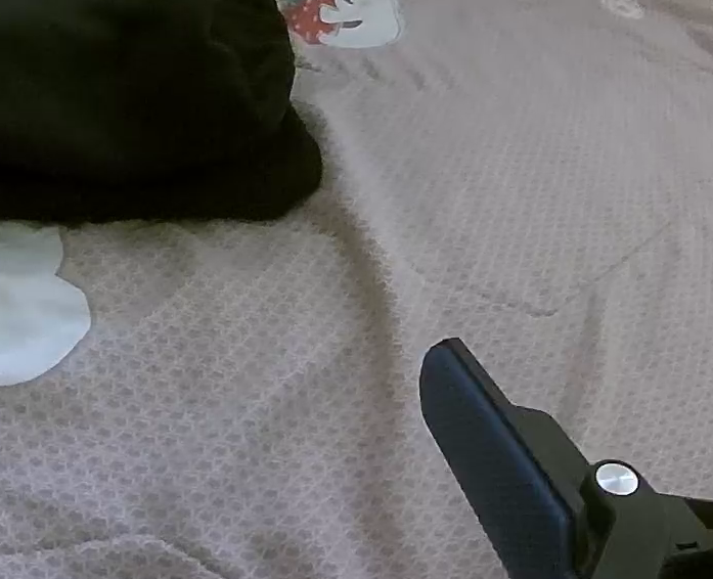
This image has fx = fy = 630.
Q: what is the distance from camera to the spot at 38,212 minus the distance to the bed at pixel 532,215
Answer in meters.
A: Something like -0.042m.
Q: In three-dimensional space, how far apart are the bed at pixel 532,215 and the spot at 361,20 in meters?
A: About 0.172m, straight-line.
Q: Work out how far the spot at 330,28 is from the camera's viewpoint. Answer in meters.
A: I'd say 0.333m.
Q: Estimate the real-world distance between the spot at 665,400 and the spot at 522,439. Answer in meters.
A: roughly 0.127m
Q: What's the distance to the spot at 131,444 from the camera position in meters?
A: I'd estimate 0.156m.
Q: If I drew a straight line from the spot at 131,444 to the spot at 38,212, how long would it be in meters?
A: Roughly 0.097m in a straight line.
